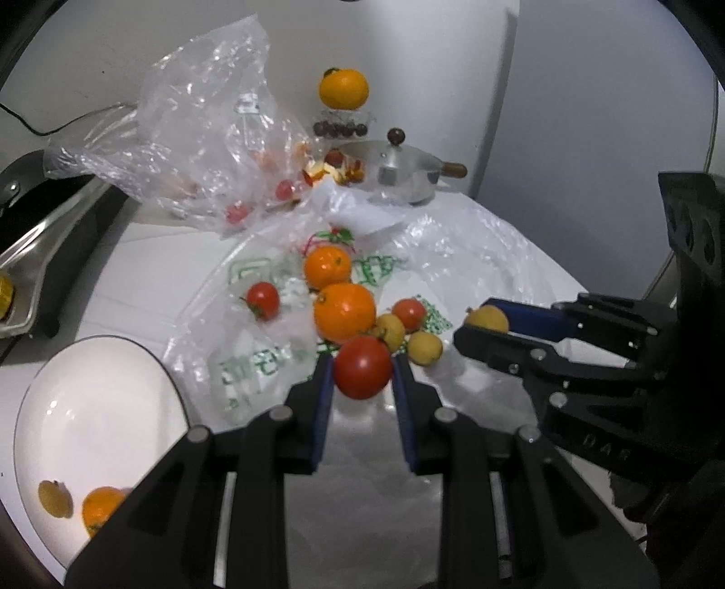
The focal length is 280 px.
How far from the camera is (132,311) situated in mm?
193

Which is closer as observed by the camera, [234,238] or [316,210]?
[316,210]

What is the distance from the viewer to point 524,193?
0.510m

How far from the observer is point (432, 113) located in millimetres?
640

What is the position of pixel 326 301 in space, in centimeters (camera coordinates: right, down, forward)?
(-2.3, 0.6, 18.5)

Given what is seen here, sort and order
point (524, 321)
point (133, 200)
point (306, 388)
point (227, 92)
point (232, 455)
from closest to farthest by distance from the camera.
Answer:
point (232, 455), point (306, 388), point (524, 321), point (227, 92), point (133, 200)

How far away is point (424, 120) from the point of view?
25.41 inches

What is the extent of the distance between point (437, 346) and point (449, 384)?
0.030 metres

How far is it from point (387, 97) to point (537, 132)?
0.365m

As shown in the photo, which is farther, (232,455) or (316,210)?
(316,210)

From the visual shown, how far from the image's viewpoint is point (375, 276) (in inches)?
10.43

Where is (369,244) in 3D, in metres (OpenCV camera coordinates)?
(0.008, -0.045, 0.257)

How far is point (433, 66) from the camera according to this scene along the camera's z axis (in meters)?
0.536

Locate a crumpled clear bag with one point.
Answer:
(195, 136)

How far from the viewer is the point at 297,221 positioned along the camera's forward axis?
21.4cm

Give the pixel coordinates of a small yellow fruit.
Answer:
[55,499]

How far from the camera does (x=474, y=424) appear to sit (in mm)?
72

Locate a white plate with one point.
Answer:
[100, 408]

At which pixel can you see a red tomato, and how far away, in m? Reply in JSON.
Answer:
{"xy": [363, 367], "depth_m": 0.106}

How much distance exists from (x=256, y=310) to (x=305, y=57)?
563 mm

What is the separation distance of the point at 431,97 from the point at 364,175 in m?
0.462

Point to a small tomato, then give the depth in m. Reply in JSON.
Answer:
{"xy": [263, 299], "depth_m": 0.197}
